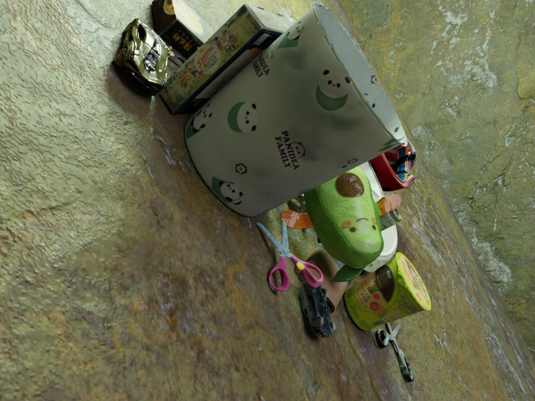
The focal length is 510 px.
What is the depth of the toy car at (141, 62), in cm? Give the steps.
Edge pixels: (120, 38), (168, 77)
True size ≈ 8.5 cm
Apparent size = sqrt((168 - 120)^2 + (77 - 38)^2) = 62 px
Depth = focal length * true size / apparent size = 510 * 8.5 / 62 = 69.9 cm
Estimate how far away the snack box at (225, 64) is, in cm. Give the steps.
Edge pixels: (166, 106), (272, 12)
True size ≈ 21.3 cm
Apparent size = sqrt((272 - 166)^2 + (106 - 12)^2) = 142 px
Depth = focal length * true size / apparent size = 510 * 21.3 / 142 = 76.5 cm
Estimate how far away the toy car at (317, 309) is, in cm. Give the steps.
Edge pixels: (304, 282), (320, 338)
True size ≈ 8.6 cm
Apparent size = sqrt((320 - 304)^2 + (338 - 282)^2) = 58 px
Depth = focal length * true size / apparent size = 510 * 8.6 / 58 = 75.6 cm
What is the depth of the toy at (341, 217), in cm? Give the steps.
Edge pixels: (328, 253), (397, 194)
True size ≈ 15.1 cm
Apparent size = sqrt((397 - 328)^2 + (253 - 194)^2) = 91 px
Depth = focal length * true size / apparent size = 510 * 15.1 / 91 = 84.6 cm
